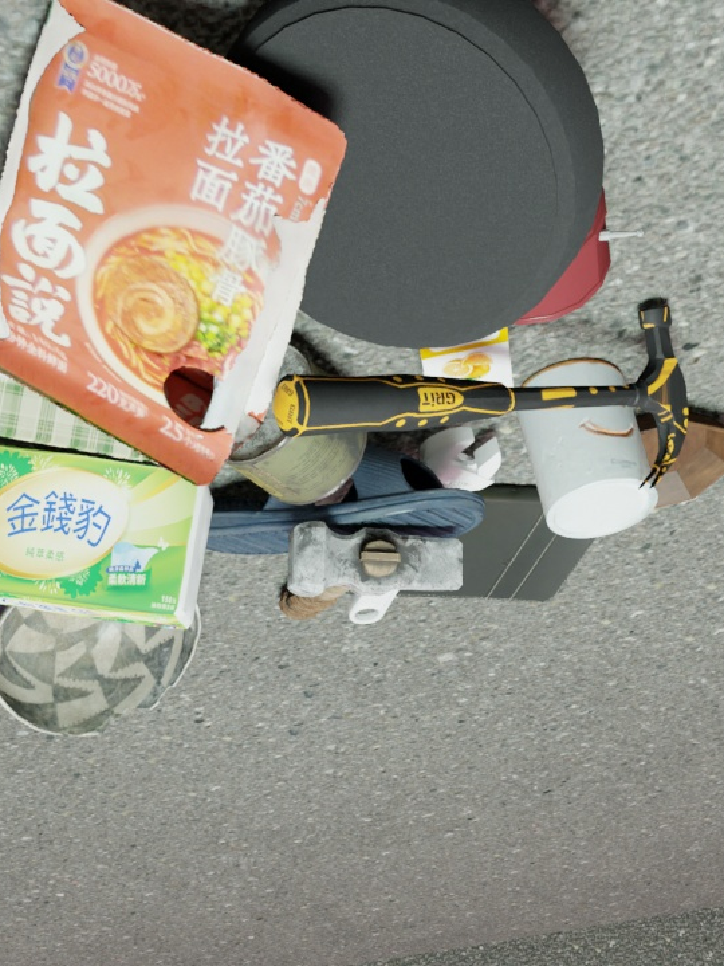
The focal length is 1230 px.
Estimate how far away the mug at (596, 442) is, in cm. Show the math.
Edge pixels: (562, 361), (609, 535)
Actual span ≈ 13.1 cm
Apparent span = √((609 − 562)² + (535 − 361)²) = 180 px
Distance from the camera = focal length × actual span / apparent span = 1230 × 13.1 / 180 = 89.5 cm
